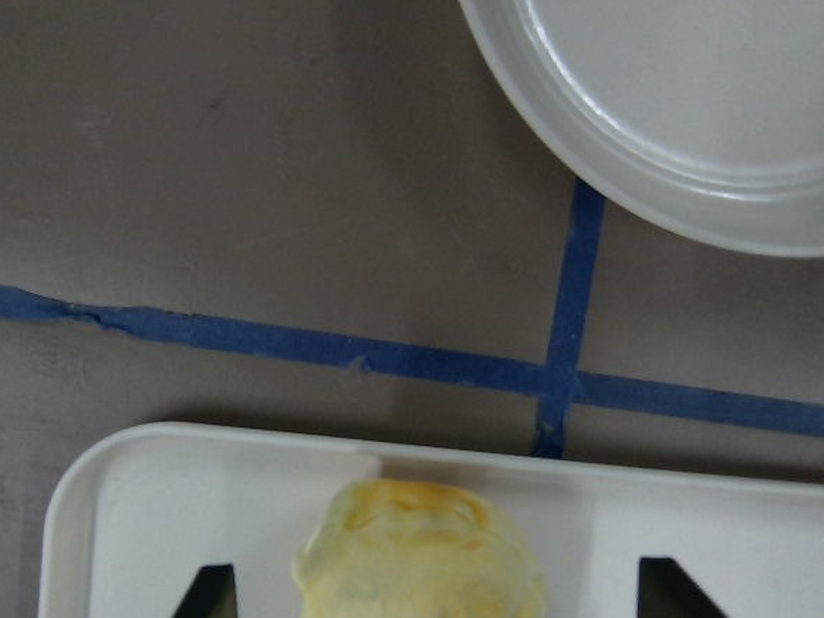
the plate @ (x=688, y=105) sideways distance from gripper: Right by 77 millimetres.
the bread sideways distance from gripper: Left by 3 millimetres.
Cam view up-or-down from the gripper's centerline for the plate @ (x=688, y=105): Up.
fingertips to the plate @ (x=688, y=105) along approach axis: 44 millimetres.
